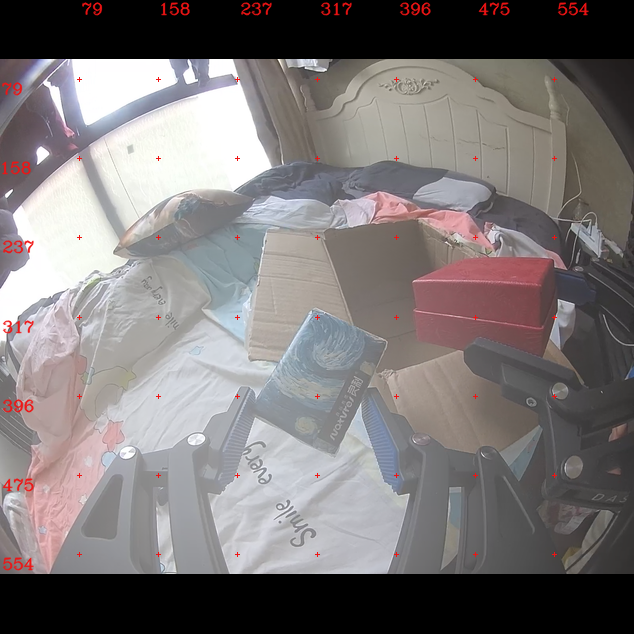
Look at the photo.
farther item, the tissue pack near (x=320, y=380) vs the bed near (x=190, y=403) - the bed
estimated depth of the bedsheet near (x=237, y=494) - 26 centimetres
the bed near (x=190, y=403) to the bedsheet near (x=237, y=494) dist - 19 centimetres
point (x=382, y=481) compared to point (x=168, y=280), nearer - point (x=382, y=481)
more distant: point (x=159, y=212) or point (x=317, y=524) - point (x=159, y=212)
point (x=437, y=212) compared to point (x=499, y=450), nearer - point (x=499, y=450)
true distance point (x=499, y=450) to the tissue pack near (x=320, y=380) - 12 centimetres
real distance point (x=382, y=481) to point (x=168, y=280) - 60 centimetres
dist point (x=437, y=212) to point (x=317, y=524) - 74 centimetres
